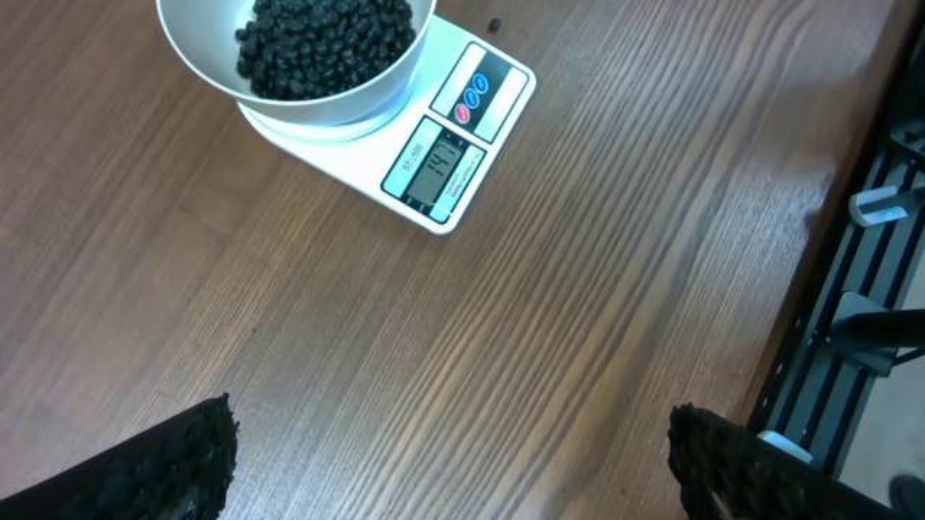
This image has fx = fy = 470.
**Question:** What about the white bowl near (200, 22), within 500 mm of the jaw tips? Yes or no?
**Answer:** Yes

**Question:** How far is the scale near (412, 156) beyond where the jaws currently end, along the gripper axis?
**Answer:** Around 274 mm forward.

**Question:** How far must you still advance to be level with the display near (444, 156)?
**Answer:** Approx. 280 mm.

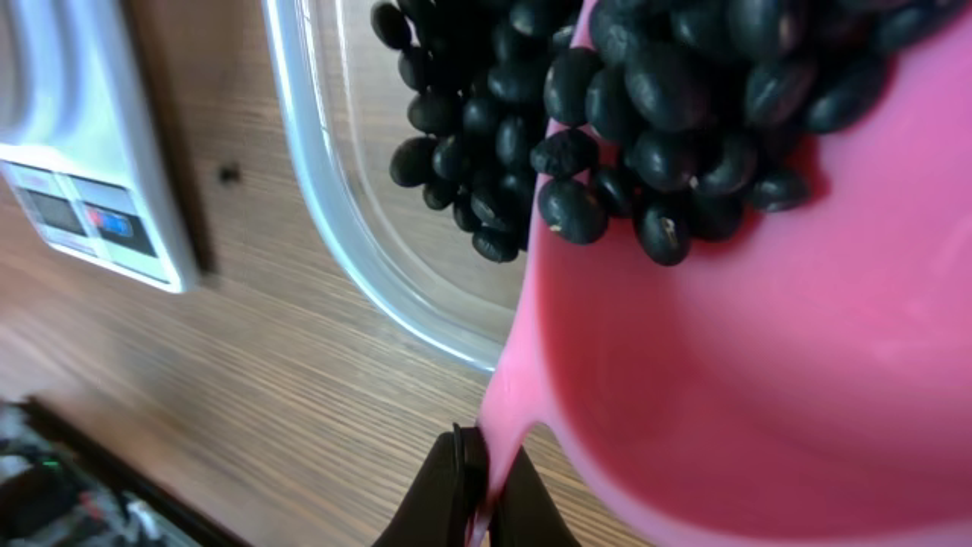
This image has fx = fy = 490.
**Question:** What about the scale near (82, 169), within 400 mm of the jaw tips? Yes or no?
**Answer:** Yes

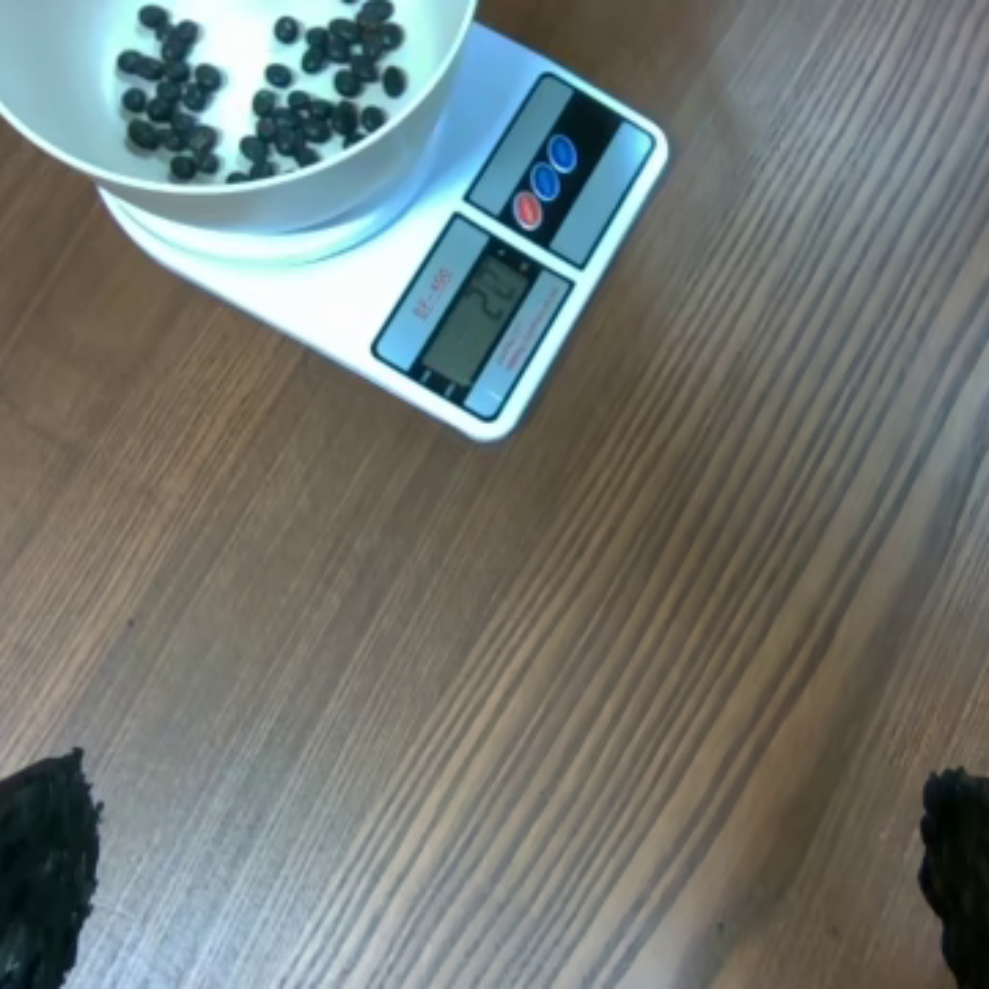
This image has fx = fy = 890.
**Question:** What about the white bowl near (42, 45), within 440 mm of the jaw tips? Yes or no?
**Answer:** Yes

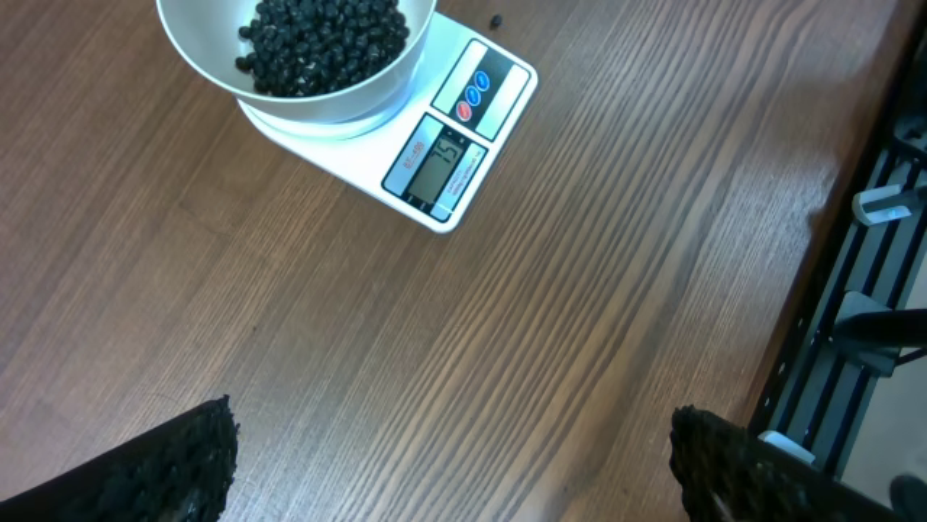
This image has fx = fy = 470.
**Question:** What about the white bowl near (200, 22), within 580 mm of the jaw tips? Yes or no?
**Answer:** Yes

